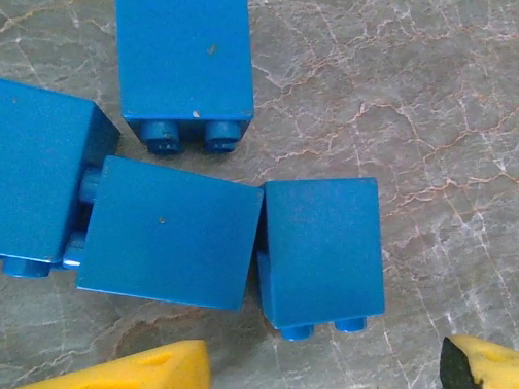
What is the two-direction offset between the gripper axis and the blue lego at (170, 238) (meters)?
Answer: left: 0.037 meters; up: 0.023 meters
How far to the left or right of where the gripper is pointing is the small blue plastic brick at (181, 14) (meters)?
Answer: left: 0.035 meters
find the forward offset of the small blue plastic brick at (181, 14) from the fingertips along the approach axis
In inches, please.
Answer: about 1.6 inches
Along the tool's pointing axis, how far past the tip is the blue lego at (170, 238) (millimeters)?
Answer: about 15 millimeters
